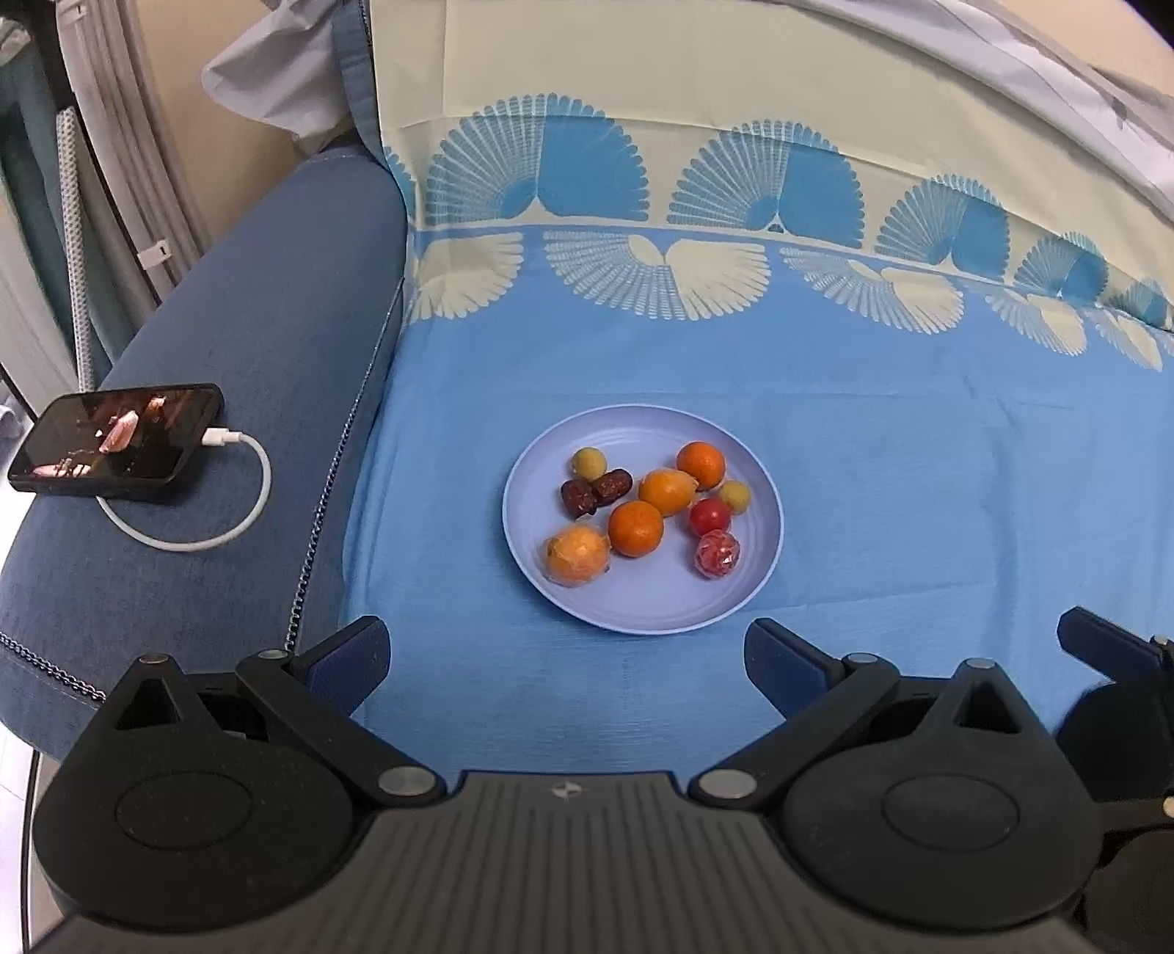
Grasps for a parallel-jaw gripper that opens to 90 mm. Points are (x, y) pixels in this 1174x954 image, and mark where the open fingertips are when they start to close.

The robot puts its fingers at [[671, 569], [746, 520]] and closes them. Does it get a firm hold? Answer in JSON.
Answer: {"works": true}

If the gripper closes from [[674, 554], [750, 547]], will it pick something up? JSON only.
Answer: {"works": true}

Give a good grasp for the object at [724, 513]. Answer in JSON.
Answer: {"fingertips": [[677, 548], [745, 542]]}

